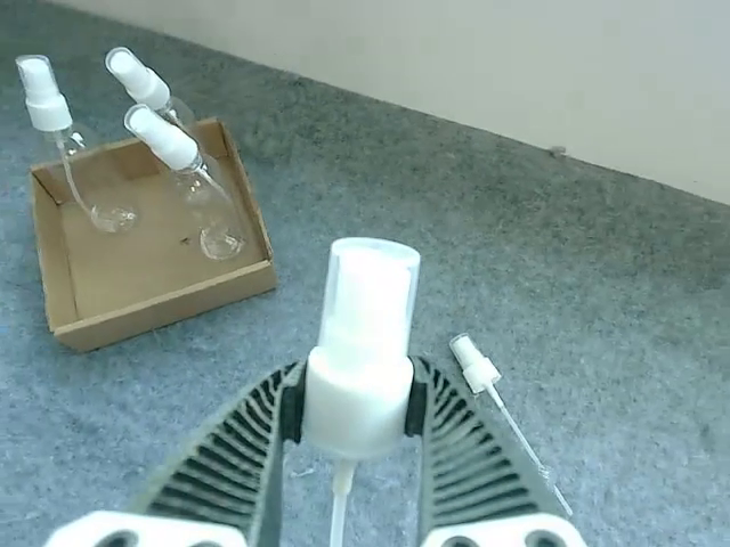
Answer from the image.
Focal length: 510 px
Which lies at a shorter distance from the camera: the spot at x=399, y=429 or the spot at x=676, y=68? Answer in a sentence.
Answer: Weighing the spot at x=399, y=429 against the spot at x=676, y=68 for camera distance, the nearer is the spot at x=399, y=429.
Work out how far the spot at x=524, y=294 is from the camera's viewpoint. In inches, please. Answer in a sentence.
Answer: The distance between the lens and the spot at x=524, y=294 is 16.4 inches.
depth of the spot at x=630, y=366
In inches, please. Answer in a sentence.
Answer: Along the camera's viewing axis, the spot at x=630, y=366 is 15.4 inches out.
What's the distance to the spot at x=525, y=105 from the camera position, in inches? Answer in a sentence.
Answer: The camera is separated from the spot at x=525, y=105 by 17.9 inches.
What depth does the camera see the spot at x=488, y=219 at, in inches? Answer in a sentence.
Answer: Seen from the camera, the spot at x=488, y=219 lies at a depth of 17.7 inches.
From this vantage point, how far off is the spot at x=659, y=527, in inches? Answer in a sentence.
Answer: The distance from the camera to the spot at x=659, y=527 comes out to 13.4 inches.
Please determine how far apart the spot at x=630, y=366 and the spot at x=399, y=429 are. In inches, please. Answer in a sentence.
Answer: The real-world distance between the spot at x=630, y=366 and the spot at x=399, y=429 is approximately 13.1 inches.
